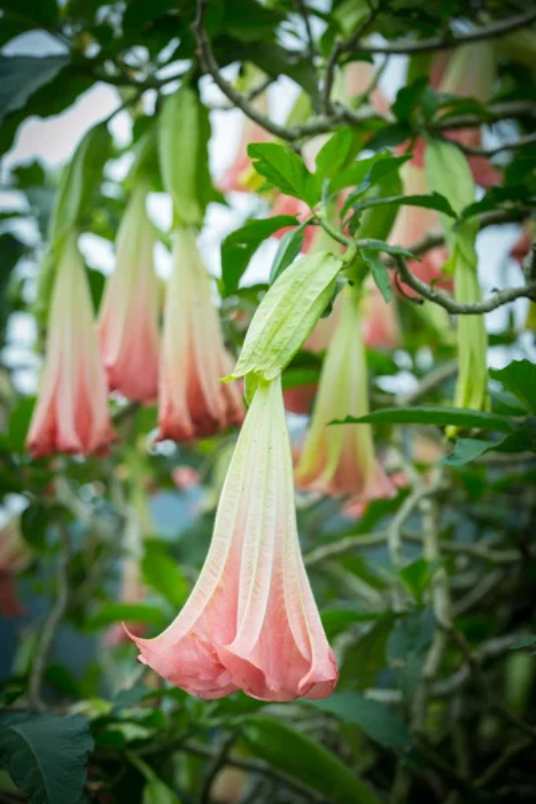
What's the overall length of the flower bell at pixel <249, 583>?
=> 0.169 m
